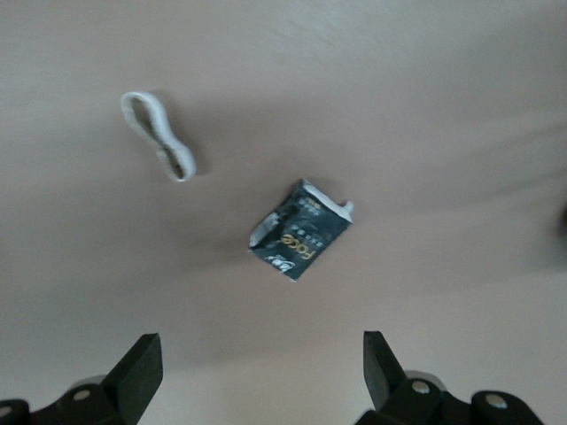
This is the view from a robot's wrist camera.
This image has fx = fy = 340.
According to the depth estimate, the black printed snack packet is 0.286 m from the camera.
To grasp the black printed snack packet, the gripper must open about 0.053 m.
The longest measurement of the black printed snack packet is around 0.076 m.
